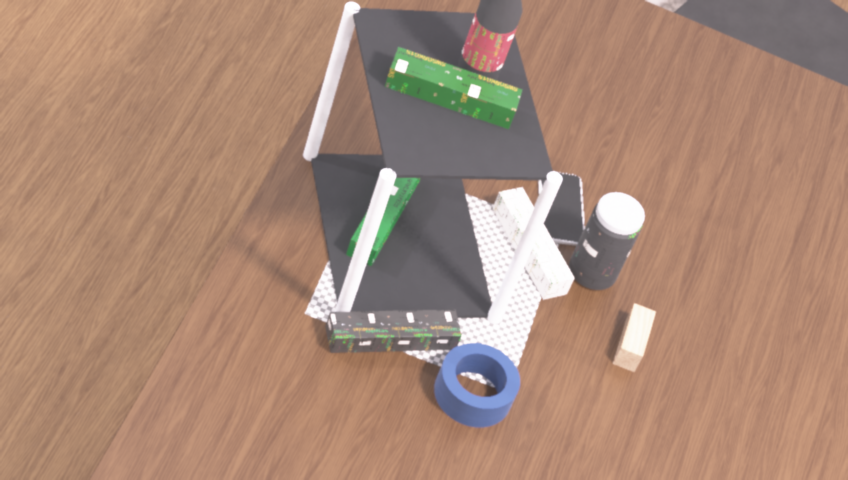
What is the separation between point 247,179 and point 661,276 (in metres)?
1.20

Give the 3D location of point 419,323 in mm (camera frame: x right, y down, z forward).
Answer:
(-7, 121, 2901)

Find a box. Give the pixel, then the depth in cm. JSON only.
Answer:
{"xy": [453, 88], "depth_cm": 275.3}

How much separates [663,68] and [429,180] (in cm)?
54.1

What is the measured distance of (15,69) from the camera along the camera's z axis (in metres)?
4.09

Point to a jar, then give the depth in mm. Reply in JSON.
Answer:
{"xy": [606, 241], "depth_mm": 2980}

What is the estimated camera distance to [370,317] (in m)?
2.89

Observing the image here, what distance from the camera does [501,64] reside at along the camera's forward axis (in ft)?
9.17

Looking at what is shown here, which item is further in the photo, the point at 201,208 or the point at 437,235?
the point at 201,208

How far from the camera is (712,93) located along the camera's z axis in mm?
3416

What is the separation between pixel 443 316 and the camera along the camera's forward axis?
2.92m

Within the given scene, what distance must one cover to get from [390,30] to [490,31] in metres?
0.19

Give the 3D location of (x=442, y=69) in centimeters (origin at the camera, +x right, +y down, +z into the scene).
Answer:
(2.6, -23.7, 277.2)

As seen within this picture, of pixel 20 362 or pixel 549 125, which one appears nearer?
pixel 549 125

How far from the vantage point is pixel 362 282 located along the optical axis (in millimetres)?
2965

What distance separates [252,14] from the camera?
435.7cm

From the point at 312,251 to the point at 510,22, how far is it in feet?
1.65

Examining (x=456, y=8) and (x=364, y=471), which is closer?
(x=364, y=471)

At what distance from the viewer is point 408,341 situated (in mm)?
2891
